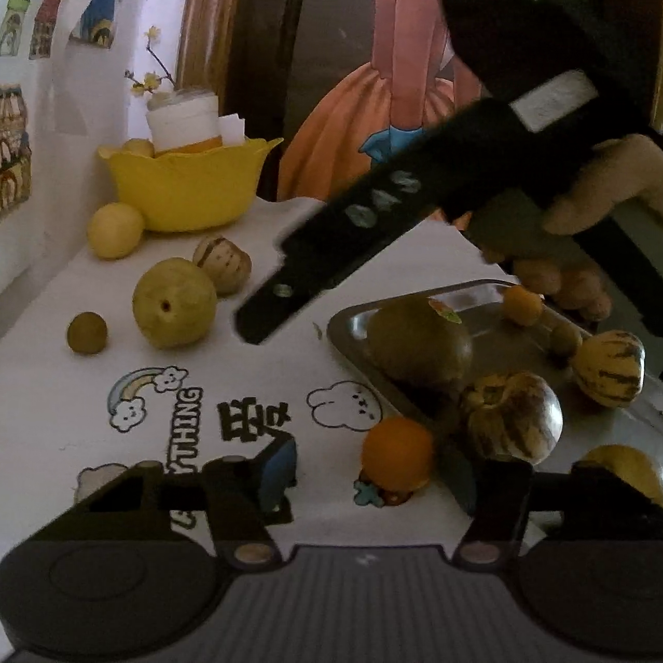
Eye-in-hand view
closest between the steel tray and the white table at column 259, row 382	the white table
width (the big brown-green fruit at column 418, row 346)	0.061 m
camera-to-small brown fruit at column 86, row 332 distance	0.192 m
